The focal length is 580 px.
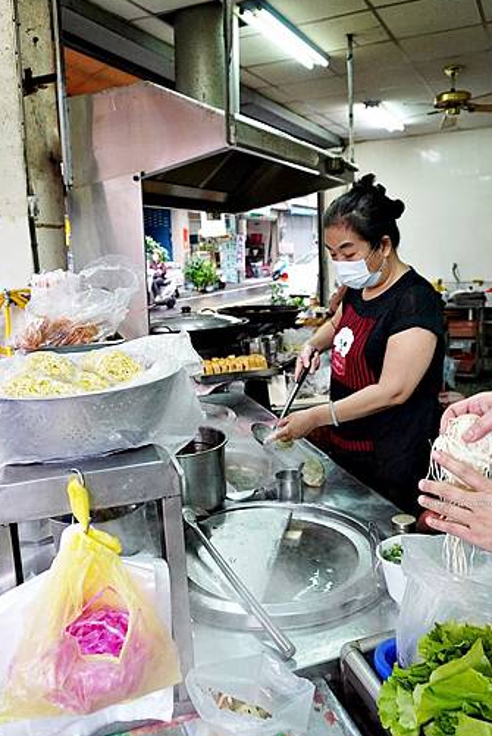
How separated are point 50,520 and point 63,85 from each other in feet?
7.82

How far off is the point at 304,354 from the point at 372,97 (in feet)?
17.0

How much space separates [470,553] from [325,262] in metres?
7.81

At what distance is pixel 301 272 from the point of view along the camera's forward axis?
11.2 metres

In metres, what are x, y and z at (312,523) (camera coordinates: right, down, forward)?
(0.17, 0.41, 1.52)

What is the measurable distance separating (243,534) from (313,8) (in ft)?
13.3

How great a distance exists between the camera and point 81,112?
3121mm

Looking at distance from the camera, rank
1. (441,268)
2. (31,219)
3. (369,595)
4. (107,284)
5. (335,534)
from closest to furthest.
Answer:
(369,595)
(335,534)
(107,284)
(31,219)
(441,268)

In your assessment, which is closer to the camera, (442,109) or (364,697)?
(364,697)

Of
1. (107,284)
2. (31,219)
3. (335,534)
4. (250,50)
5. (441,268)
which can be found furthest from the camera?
(441,268)

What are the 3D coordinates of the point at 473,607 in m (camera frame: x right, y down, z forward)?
(0.37, 0.39, 0.95)

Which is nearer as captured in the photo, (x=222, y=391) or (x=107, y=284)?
(x=107, y=284)

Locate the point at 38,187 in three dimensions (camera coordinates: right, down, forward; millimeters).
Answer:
(-1121, -980, 3121)

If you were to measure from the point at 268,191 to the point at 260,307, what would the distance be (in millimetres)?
867

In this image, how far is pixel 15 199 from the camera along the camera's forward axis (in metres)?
3.00

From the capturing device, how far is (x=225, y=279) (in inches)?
411

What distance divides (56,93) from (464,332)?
20.6 feet

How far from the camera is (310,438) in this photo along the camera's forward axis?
3245mm

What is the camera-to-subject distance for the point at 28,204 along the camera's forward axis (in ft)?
9.93

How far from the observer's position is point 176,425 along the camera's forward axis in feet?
3.56

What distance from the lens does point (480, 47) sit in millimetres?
5032

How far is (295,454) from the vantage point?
2147 millimetres
